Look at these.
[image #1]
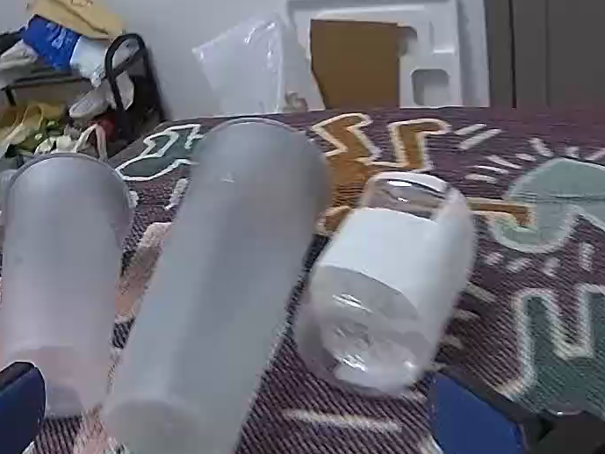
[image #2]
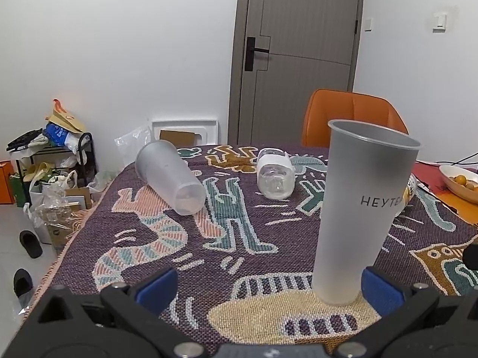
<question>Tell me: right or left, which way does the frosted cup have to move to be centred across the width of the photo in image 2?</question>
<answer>left</answer>
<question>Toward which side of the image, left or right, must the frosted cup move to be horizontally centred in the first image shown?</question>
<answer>right</answer>
